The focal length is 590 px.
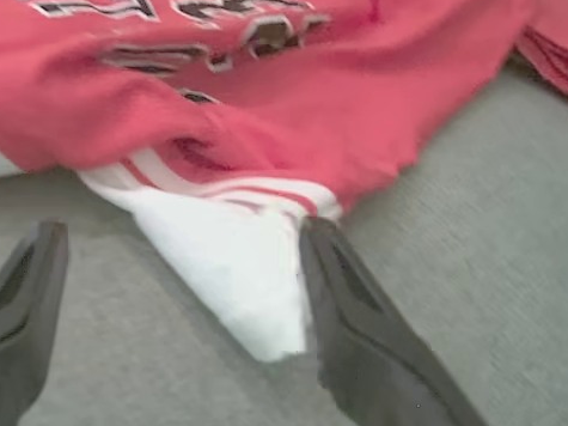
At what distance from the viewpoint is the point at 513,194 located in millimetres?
273

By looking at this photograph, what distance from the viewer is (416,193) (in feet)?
0.825

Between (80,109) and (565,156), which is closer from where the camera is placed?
(80,109)

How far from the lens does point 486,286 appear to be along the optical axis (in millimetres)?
221

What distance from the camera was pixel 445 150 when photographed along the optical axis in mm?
285

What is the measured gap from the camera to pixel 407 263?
0.219 m

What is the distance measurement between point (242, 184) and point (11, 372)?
0.123 meters

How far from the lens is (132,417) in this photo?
5.77 inches

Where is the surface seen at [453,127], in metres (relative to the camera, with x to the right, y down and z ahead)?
(0.081, -0.042, 0.303)

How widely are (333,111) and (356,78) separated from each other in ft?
0.120

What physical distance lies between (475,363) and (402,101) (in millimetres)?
130

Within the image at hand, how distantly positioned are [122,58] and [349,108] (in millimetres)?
105

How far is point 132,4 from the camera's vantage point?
0.742ft

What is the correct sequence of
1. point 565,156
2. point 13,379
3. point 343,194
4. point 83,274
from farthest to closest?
1. point 565,156
2. point 343,194
3. point 83,274
4. point 13,379

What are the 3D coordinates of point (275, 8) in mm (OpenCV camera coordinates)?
(-4, -93, 266)

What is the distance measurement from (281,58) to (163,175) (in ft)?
0.352

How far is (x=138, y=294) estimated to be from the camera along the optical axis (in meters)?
0.173

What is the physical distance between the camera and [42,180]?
7.72 inches

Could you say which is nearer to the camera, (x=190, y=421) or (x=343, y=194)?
(x=190, y=421)

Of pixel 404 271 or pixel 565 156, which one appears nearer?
pixel 404 271

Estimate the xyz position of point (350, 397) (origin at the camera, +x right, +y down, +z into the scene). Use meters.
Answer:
(0.009, 0.027, 0.090)

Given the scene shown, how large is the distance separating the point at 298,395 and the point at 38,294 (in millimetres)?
100

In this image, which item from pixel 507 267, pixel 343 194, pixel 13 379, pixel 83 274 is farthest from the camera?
pixel 507 267
